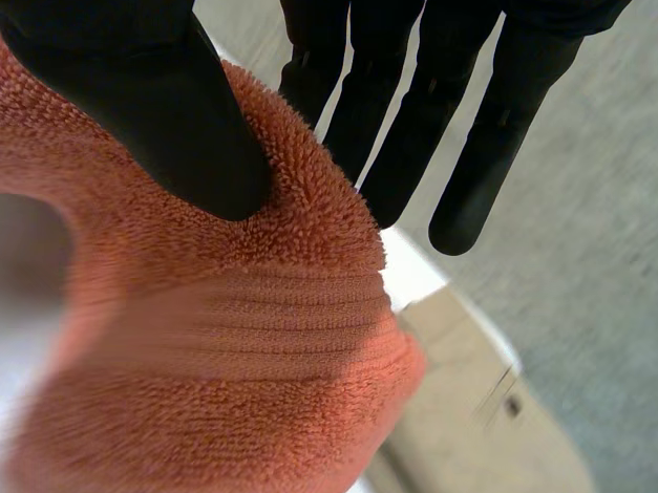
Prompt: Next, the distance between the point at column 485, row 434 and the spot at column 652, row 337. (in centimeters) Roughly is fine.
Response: Straight line: 41 cm.

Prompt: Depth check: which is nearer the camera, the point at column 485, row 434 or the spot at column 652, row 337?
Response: Looks like the point at column 485, row 434.

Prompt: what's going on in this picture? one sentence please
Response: a black robotic hand is up close to a fuzzy orange-red towel, with a blurry grey floor and a tan surface behind it.

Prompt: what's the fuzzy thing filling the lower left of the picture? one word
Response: towel

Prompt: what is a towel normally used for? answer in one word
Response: drying

